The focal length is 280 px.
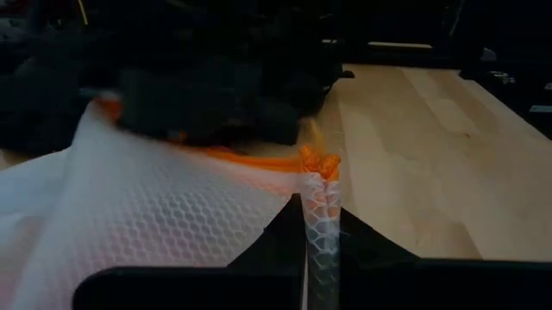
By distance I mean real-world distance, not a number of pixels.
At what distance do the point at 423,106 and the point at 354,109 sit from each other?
10.6cm

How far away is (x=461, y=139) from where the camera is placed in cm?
33.2

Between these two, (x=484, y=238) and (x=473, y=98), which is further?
(x=473, y=98)

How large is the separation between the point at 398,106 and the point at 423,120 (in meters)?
0.05

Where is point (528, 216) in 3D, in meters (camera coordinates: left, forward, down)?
(-0.212, 0.234, 0.050)

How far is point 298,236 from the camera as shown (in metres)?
0.07

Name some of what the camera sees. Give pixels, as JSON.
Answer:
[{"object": "mesh", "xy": [155, 224]}]

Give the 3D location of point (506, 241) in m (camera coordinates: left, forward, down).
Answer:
(-0.176, 0.212, 0.065)

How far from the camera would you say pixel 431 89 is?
1.508 feet

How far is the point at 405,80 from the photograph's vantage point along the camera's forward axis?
492 millimetres

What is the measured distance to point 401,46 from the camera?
620 mm

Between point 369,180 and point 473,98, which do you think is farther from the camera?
point 473,98

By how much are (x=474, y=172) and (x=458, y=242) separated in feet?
0.35

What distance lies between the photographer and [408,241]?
8.29 inches

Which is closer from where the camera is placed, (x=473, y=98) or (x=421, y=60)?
(x=473, y=98)

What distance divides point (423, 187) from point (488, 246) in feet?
0.23

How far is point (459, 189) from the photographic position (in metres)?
0.26

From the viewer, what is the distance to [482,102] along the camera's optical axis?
1.390 feet
